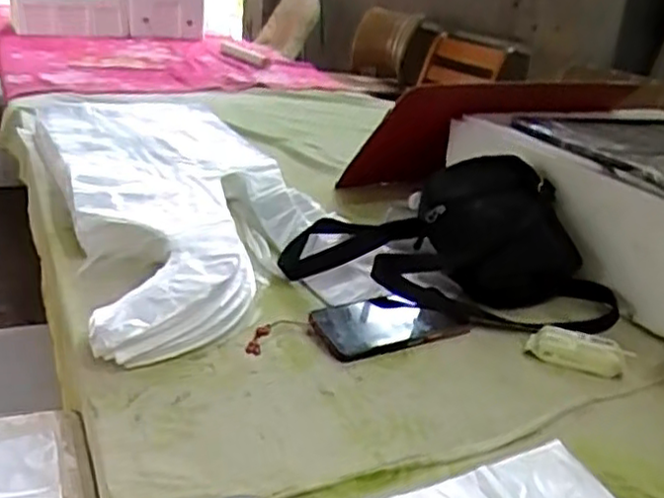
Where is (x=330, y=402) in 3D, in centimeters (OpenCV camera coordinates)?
(-0.1, 13.6, 61.6)

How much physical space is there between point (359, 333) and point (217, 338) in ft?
0.463

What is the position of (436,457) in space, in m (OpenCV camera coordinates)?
(0.083, 0.167, 0.555)

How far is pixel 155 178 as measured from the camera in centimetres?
103.7

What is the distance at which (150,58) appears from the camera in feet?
6.692

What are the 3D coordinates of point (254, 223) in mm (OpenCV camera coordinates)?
(-116, -38, 1040)

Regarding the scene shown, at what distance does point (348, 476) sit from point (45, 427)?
0.964 feet

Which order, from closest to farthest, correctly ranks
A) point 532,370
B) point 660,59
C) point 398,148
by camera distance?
point 532,370 → point 398,148 → point 660,59

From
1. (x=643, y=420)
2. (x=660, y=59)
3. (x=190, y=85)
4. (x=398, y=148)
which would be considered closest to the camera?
(x=643, y=420)

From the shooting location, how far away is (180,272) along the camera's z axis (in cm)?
72.8

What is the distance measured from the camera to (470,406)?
615 millimetres

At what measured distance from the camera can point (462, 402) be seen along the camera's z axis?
62.2cm

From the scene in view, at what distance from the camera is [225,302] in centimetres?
70.4

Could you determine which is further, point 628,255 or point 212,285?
point 628,255

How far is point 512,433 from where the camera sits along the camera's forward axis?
1.919ft

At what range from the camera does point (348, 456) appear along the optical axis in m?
0.544

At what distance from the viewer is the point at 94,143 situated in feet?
3.902

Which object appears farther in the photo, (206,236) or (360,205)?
(360,205)

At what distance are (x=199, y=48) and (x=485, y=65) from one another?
914 mm

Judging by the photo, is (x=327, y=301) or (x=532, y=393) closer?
(x=532, y=393)

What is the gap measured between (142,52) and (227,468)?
1789 millimetres

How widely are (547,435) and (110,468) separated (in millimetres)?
356

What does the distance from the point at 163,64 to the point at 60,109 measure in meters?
0.868
